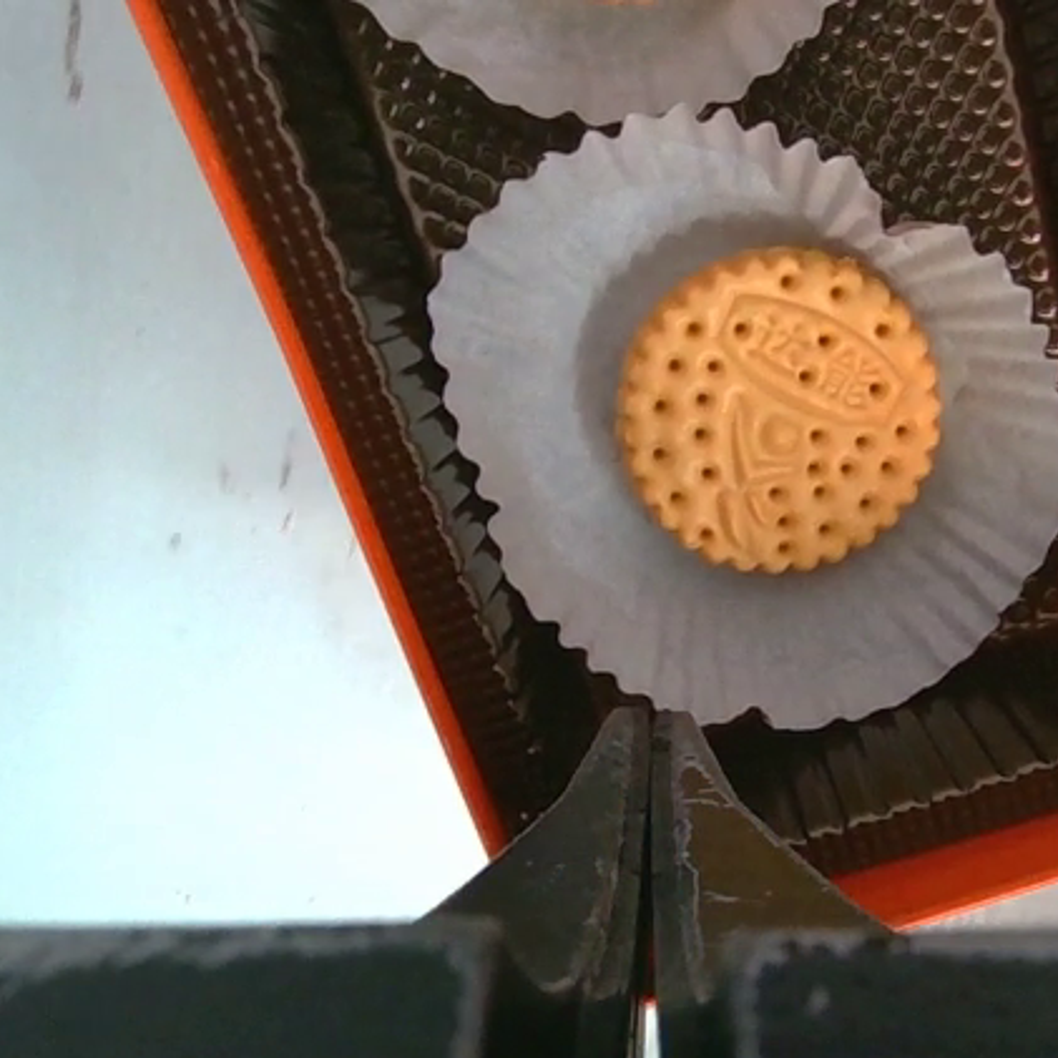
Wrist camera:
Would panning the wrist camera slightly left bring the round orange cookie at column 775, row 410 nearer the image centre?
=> no
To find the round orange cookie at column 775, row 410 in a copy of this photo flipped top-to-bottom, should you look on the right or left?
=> right
